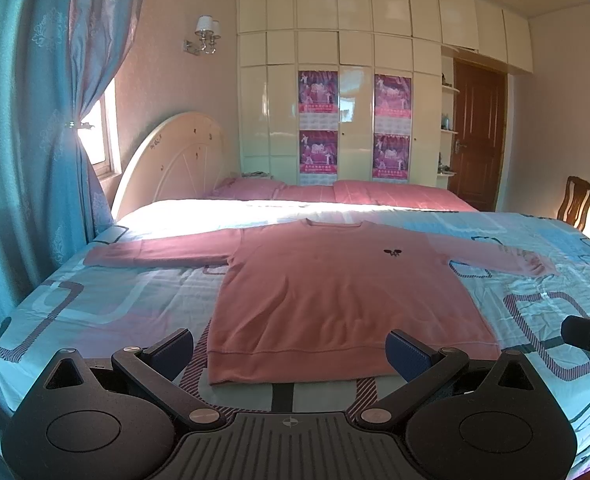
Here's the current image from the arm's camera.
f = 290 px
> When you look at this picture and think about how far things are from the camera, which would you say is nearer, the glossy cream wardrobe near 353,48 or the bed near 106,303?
The nearer one is the bed.
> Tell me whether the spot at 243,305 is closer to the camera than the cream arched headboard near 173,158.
Yes
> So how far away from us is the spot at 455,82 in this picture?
Around 2.92 m.
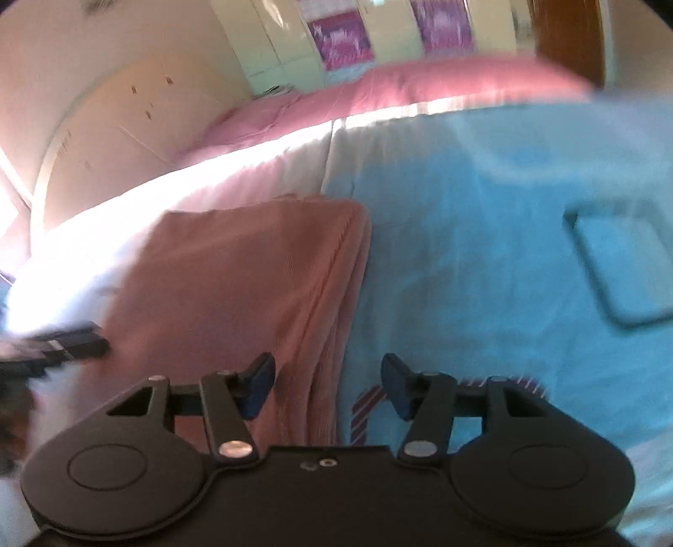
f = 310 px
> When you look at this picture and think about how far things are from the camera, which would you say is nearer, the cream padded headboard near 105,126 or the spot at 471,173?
The nearer one is the spot at 471,173.
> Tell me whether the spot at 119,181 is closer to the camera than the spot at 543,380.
No
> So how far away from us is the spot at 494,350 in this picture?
Around 0.14 m.
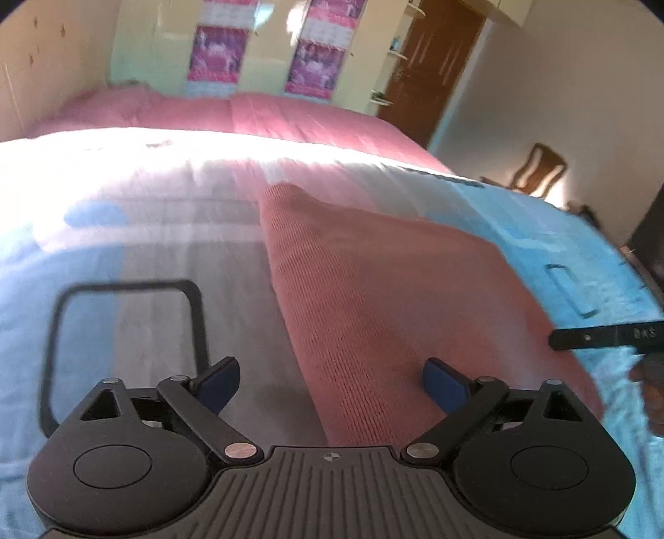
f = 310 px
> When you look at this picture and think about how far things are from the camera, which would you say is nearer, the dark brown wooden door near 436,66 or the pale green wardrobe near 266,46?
The nearer one is the pale green wardrobe.
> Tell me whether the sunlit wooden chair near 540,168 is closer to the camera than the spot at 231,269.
No
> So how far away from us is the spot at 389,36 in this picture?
Around 1.94 m.
